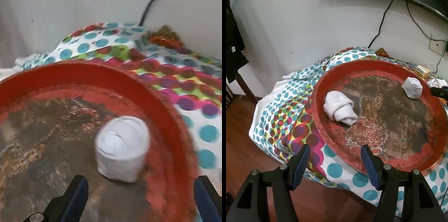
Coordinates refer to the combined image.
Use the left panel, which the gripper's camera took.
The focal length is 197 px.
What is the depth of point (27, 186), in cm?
18.1
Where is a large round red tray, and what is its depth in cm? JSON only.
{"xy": [170, 135], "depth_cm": 20.0}
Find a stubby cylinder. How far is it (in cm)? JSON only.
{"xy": [122, 148], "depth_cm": 16.1}
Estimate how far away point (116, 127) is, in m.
0.171
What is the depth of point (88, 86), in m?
0.274
